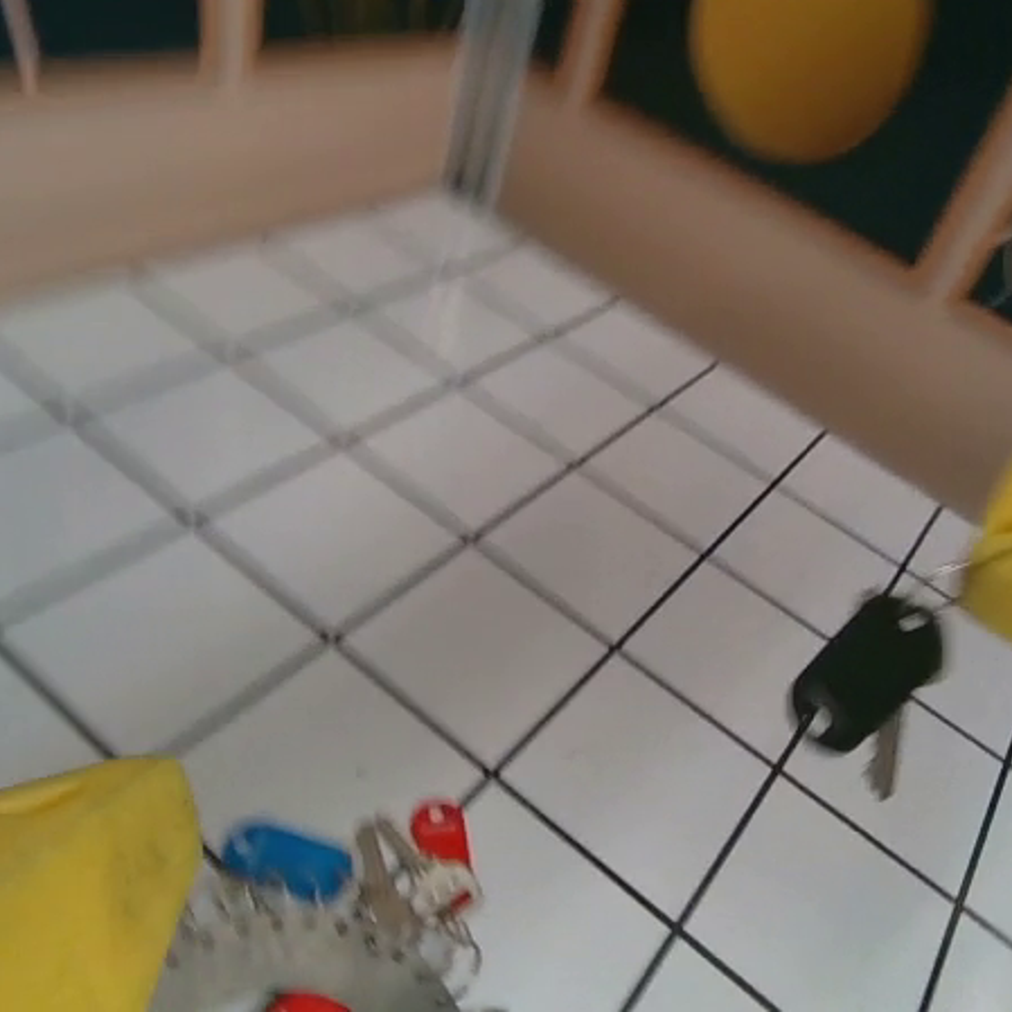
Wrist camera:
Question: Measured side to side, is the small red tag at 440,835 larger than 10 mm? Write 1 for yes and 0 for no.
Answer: 1

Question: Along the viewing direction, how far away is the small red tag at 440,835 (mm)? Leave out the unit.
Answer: 363

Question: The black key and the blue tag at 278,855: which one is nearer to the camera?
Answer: black key

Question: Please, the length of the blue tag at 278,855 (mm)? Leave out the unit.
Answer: 48

